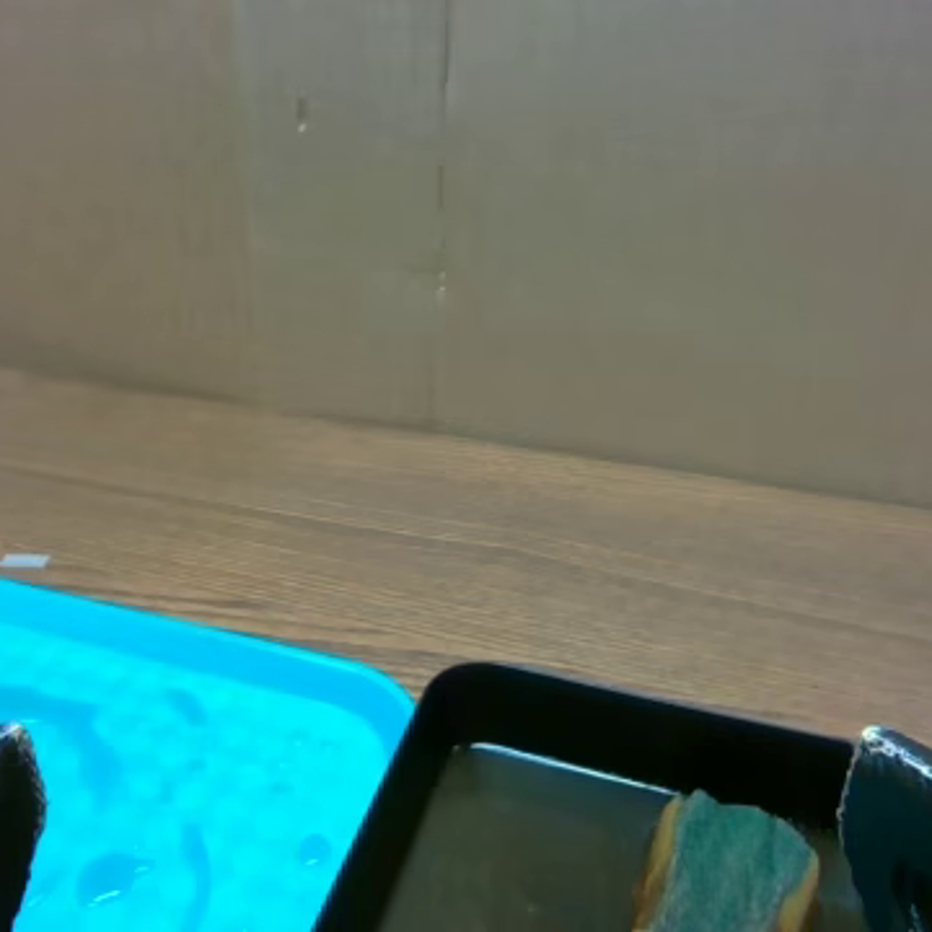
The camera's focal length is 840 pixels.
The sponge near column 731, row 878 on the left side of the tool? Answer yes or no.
No.
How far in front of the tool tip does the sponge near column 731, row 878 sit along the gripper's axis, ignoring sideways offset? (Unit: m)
0.115m.
